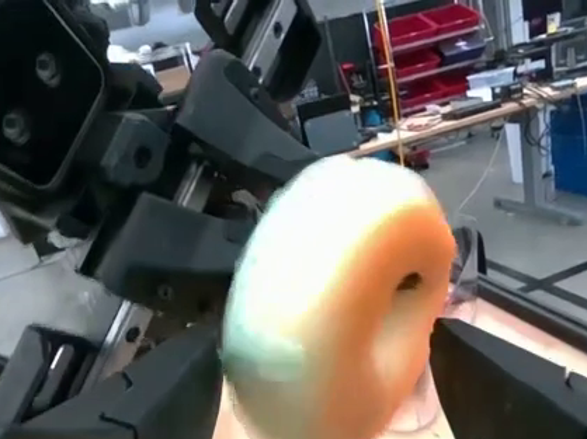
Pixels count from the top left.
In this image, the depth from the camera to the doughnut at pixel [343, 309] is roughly 9 centimetres.
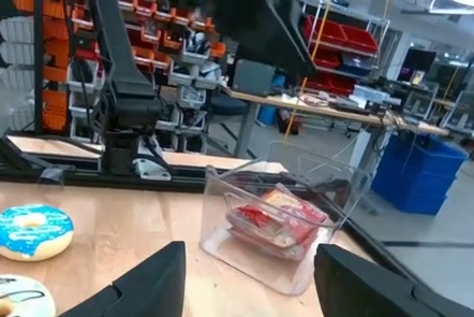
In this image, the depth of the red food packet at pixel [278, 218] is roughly 40 centimetres.
